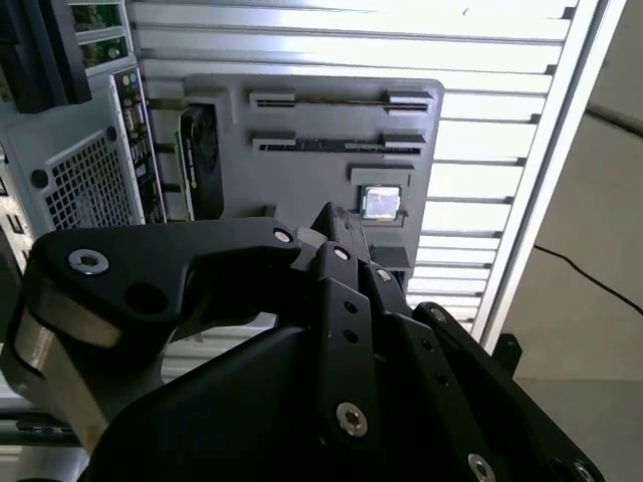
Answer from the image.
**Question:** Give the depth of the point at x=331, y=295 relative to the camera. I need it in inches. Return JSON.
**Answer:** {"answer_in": 3.7}

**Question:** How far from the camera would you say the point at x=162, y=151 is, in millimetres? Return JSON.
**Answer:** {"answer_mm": 363}

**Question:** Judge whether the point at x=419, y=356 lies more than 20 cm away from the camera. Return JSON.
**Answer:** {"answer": false}

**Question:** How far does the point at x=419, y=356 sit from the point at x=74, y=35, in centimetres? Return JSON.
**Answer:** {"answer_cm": 22.8}

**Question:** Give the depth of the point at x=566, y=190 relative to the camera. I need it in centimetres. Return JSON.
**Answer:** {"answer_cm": 126.8}

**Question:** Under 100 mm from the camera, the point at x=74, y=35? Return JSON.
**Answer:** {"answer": false}

